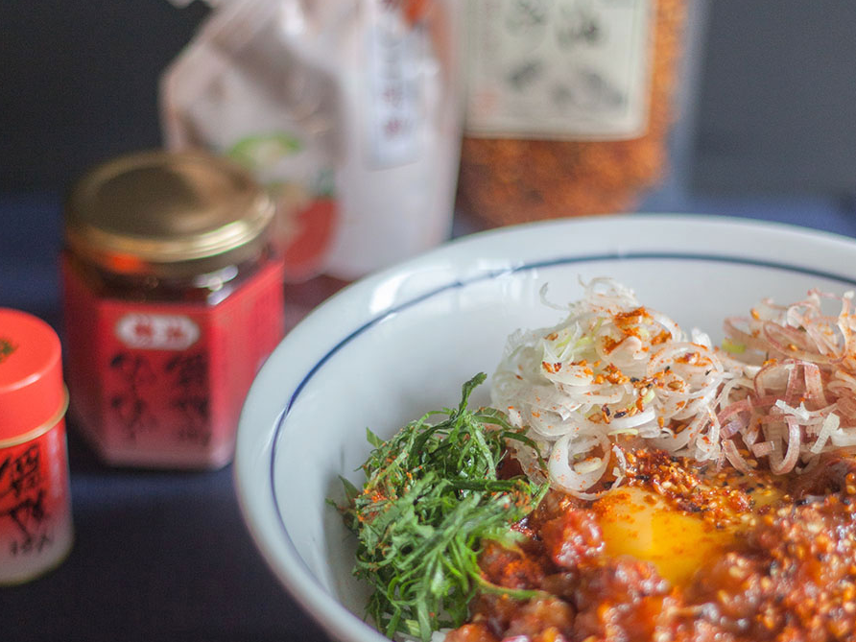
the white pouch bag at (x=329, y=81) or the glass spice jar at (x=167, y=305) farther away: the white pouch bag
